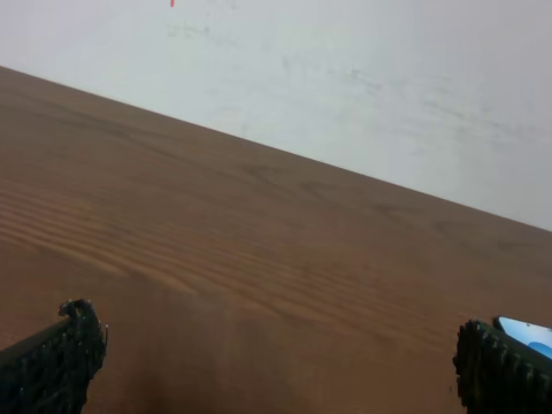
Compute the lateral displacement of the phone @ (538, 337) from the center of the fingertips. Roughly is fine. Spell it out. -> Twenty-seven centimetres to the right.
How far in front of the end effector tip, along its axis, is the phone @ (538, 337)? Roughly is fine. Spell it out. -> Twenty-one centimetres.
